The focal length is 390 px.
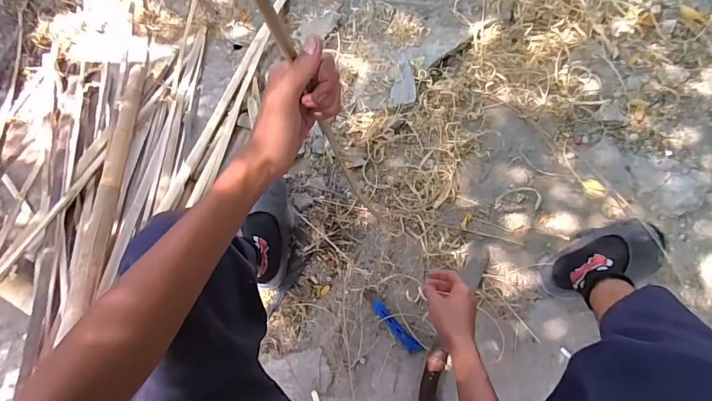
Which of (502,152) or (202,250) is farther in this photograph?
(502,152)

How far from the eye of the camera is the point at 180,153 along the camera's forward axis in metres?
1.16

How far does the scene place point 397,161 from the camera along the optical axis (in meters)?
1.06

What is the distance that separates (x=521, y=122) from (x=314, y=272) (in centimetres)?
70.2

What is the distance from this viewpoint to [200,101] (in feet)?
4.16

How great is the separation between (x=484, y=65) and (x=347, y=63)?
39.8 cm

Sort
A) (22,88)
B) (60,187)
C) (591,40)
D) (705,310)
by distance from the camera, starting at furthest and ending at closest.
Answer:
(22,88), (591,40), (60,187), (705,310)

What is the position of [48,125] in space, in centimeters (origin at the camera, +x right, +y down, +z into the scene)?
(-97.2, -23.8, 124.7)

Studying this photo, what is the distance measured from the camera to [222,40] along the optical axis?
135.8 centimetres

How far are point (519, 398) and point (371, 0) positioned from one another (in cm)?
115.1

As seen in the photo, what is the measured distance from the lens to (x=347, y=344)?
0.89 m

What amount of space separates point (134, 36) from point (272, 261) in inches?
43.16

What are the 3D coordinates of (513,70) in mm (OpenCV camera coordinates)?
(453, -374, 1133)

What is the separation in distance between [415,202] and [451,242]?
0.14 metres

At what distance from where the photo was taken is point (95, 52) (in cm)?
142.9

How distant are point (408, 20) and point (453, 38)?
0.492 ft

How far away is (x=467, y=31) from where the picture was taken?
1.18 metres

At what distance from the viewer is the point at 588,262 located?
79.7 centimetres

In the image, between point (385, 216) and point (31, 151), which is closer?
point (385, 216)

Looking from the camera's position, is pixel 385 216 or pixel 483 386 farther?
pixel 385 216

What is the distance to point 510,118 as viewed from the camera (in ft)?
3.64

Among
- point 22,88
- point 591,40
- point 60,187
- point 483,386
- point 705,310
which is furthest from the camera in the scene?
point 22,88

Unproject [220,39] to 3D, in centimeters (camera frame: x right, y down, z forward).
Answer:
(-46.7, -55.5, 136.1)
